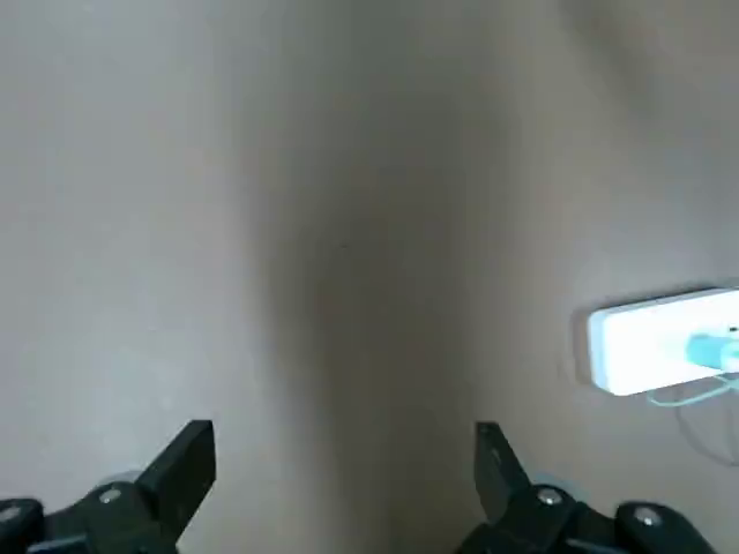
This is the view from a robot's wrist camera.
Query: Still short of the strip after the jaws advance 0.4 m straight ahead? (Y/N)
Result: N
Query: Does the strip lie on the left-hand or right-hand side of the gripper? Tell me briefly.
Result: In the photo, the strip is found to the right of the gripper.
